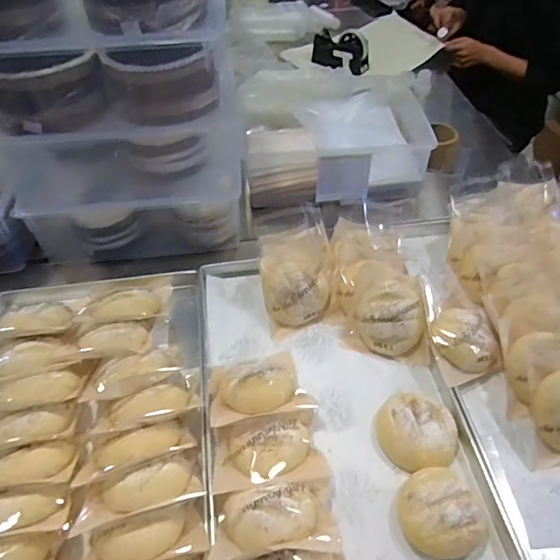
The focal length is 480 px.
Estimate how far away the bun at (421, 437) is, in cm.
60.5
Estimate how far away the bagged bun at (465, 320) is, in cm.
70.6
